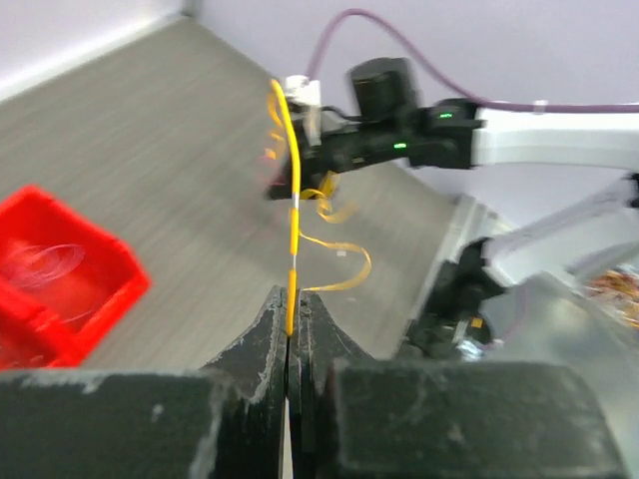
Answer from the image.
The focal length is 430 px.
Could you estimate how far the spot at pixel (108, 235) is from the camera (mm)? Roughly 498 mm from the viewpoint.
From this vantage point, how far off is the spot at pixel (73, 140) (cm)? It's about 64.2 cm away.
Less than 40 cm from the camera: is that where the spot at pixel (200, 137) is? Nope.
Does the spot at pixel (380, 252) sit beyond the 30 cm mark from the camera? Yep.
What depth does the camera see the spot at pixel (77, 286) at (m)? It's roughly 0.528 m from the lens.
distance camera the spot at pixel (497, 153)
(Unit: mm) Close to 471 mm.
